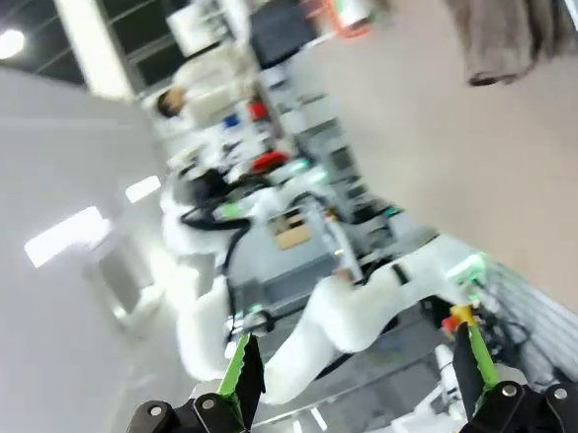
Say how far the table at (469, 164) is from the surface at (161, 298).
approx 343.2 cm
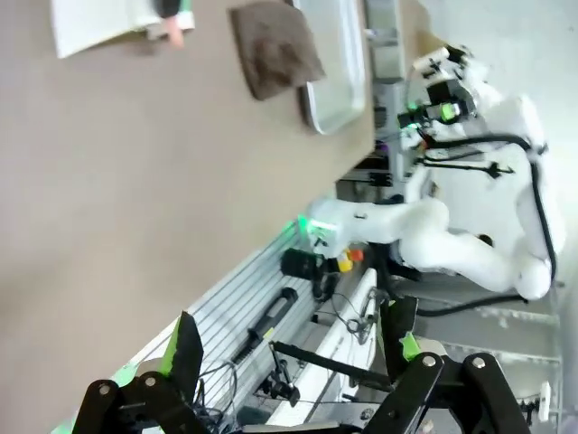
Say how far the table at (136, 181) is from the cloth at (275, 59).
approx 31.1 cm
